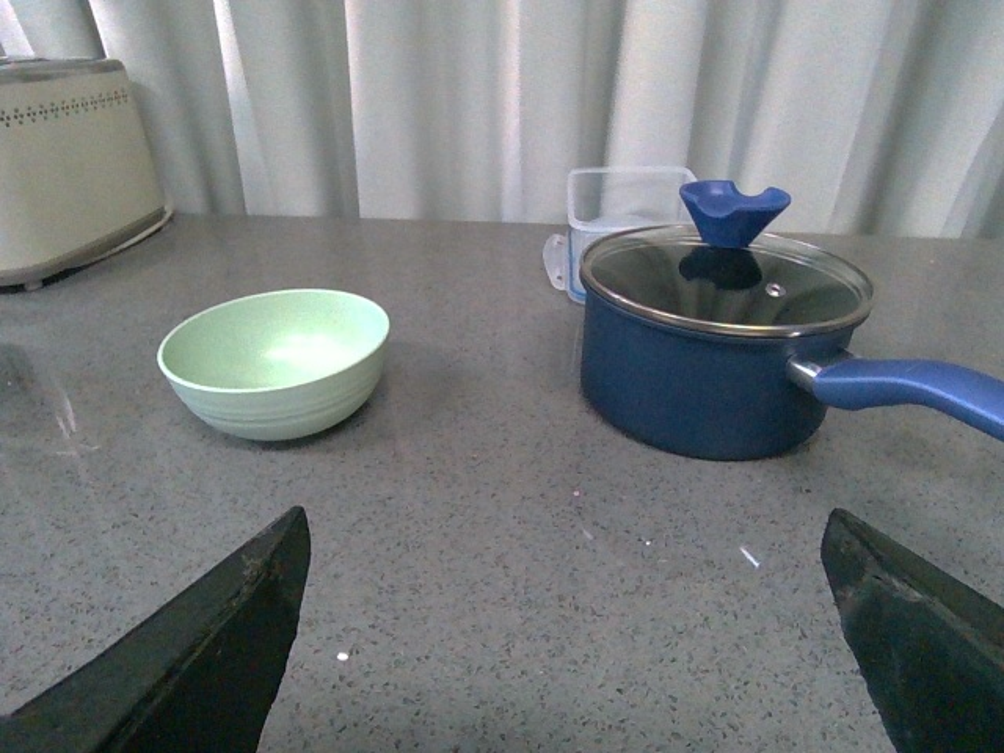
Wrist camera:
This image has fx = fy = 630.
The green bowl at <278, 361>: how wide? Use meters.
around 0.125 meters
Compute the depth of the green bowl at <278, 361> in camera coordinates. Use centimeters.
around 44.2 centimeters
